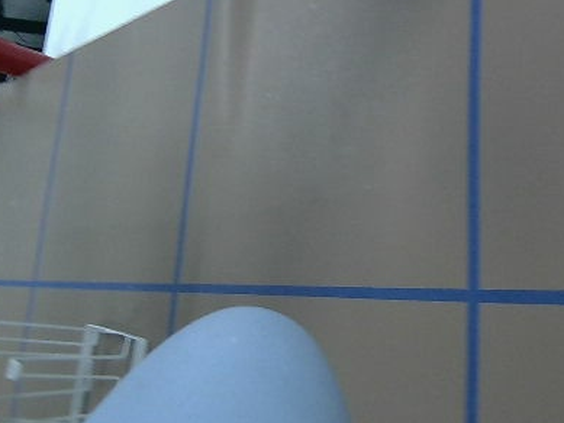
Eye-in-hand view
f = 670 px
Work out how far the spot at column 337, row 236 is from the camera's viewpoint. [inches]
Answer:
About 24.4 inches from the camera.
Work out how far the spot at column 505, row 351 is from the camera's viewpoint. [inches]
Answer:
About 18.8 inches from the camera.
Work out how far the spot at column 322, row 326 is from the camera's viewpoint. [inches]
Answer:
About 24.1 inches from the camera.
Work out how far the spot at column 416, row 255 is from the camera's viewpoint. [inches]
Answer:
About 21.6 inches from the camera.
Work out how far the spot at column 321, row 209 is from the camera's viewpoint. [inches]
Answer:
About 25.3 inches from the camera.
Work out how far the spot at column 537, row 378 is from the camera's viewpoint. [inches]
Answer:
About 18.0 inches from the camera.
